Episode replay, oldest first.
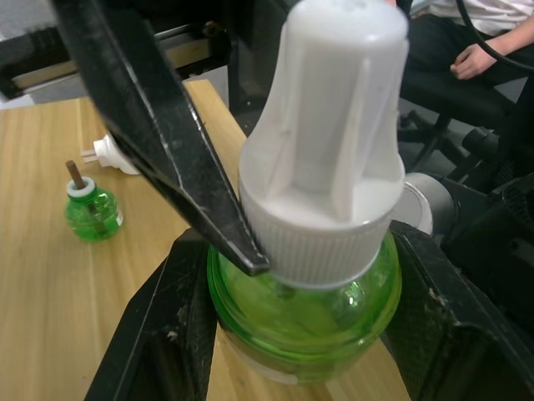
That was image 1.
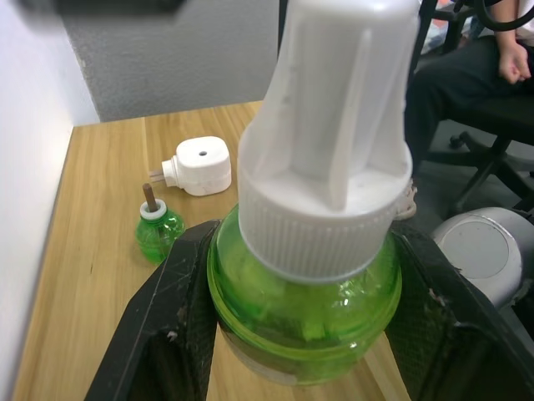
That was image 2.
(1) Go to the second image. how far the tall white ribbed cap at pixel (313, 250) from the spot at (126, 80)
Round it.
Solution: About 66 cm, straight-line.
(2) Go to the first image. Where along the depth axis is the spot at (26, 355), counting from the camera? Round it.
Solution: I'd say 22 cm.
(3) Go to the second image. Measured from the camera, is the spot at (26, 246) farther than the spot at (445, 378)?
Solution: Yes
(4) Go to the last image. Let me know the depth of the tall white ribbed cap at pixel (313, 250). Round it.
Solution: Depth: 5 cm.
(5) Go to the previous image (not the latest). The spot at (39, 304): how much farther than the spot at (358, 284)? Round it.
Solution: Around 18 cm deeper.
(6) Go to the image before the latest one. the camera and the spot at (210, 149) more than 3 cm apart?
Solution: Yes
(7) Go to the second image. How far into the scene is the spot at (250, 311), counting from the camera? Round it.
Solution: It's 6 cm away.
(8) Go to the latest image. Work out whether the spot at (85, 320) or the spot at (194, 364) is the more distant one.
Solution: The spot at (85, 320) is farther.
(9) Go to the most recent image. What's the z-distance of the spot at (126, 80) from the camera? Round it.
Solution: Looks like 61 cm.
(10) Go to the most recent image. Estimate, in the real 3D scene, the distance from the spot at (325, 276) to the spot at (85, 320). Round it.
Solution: Approximately 26 cm.
